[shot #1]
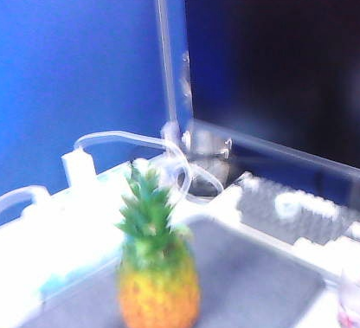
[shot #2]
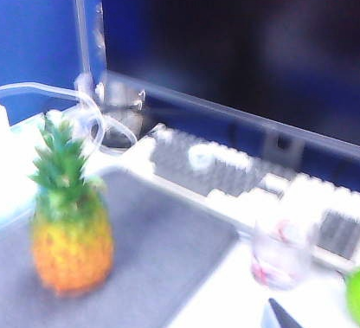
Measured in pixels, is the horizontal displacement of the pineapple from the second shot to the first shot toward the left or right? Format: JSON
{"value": "right"}

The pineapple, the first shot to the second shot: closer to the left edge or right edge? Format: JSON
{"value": "left edge"}

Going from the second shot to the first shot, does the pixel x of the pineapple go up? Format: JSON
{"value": "yes"}

